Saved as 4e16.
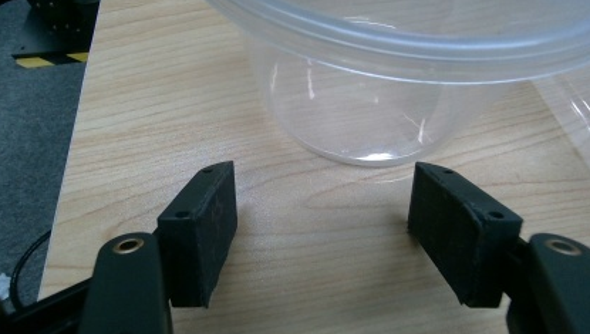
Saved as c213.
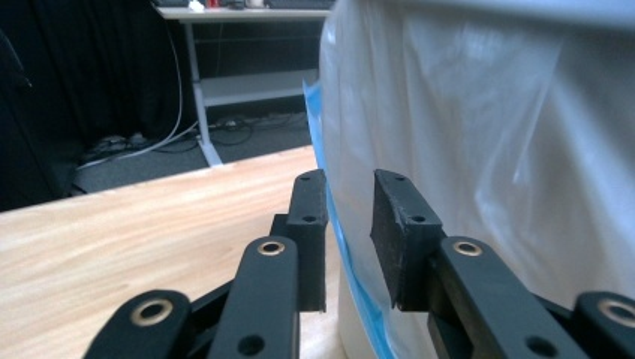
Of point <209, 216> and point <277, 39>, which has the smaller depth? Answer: point <209, 216>
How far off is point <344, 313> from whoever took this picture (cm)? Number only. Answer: 23.8
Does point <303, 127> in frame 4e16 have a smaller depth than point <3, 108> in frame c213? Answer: Yep
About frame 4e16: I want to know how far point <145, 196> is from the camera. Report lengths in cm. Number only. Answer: 11.1
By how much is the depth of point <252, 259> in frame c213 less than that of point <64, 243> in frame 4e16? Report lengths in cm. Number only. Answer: 3.6
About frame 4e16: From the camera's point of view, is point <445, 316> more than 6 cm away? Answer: Yep
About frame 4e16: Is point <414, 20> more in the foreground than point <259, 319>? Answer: Nope
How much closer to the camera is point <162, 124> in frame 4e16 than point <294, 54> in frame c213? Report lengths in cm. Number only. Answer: 177.6
